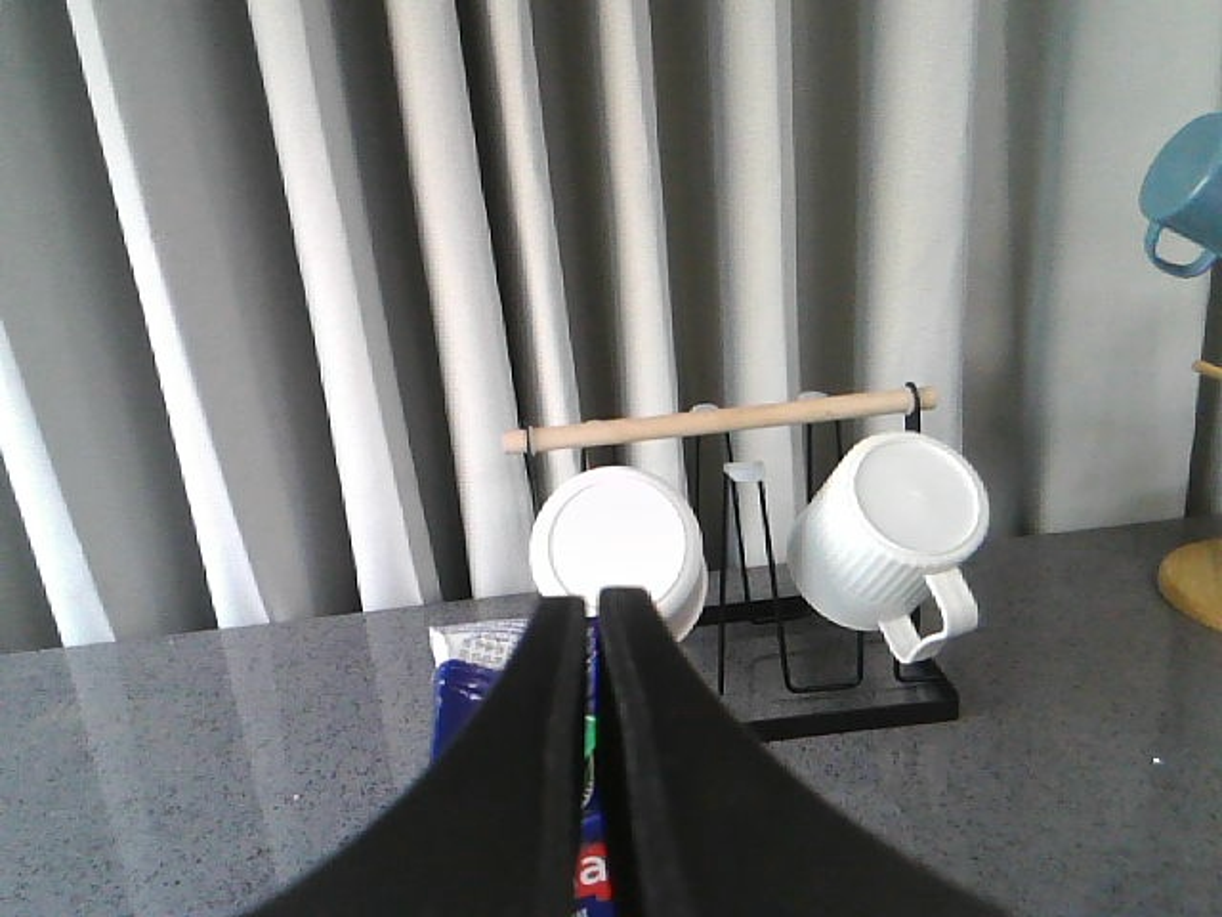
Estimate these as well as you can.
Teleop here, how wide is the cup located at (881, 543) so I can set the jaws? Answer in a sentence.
The real-world width of the cup located at (881, 543) is close to 3.2in.
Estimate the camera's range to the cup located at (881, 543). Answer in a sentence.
In this image, the depth of the cup located at (881, 543) is roughly 17.9in.
